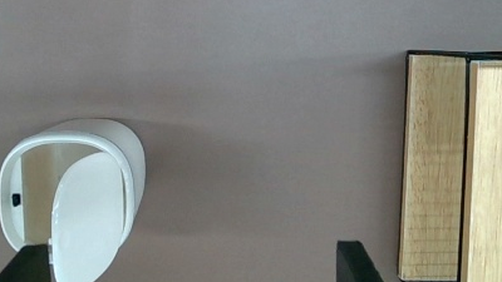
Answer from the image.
Depth estimate for the lid, please.
Approx. 411 millimeters
Before approaching the lid, how far must I move horizontally and vertically to be lined up?
Left 117 millimeters, down 136 millimeters
